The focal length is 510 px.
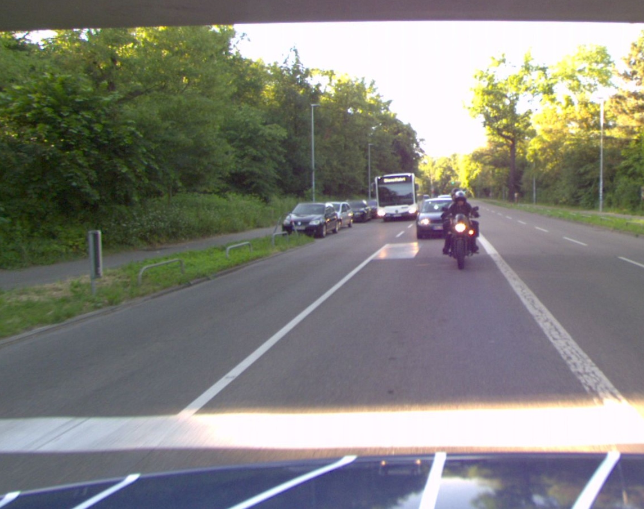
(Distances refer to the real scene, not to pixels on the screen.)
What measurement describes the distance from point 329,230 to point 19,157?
11.5 m

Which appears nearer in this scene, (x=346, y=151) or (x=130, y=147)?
(x=130, y=147)

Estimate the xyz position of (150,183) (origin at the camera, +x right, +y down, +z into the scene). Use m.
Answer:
(-5.23, -2.28, 17.51)

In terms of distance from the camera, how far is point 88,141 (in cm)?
1588

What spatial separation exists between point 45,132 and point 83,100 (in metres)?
1.96

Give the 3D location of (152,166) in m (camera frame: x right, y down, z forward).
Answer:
(-4.86, -2.62, 16.35)

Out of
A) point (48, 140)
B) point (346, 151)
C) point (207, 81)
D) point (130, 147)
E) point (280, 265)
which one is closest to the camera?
point (280, 265)

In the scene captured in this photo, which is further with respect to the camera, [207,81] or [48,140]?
[207,81]

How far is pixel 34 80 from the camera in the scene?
641 inches

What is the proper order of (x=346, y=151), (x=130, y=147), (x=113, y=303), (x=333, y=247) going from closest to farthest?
(x=113, y=303) → (x=130, y=147) → (x=333, y=247) → (x=346, y=151)

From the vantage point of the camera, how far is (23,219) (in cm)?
1471

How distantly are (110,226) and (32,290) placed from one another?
18.0ft

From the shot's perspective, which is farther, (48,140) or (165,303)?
(48,140)

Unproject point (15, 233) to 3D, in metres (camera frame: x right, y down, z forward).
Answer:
(-6.94, -0.59, 13.90)

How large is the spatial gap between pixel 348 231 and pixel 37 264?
14432 mm

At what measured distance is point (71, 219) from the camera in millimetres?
15941

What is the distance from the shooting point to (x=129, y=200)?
17227 mm

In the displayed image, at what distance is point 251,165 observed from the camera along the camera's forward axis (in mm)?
32704

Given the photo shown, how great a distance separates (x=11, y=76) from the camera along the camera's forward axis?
1786 centimetres

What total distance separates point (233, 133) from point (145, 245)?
16.9 m

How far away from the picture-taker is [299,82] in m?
45.8

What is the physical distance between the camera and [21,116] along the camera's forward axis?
15.2m

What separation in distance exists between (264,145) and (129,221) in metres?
17.1
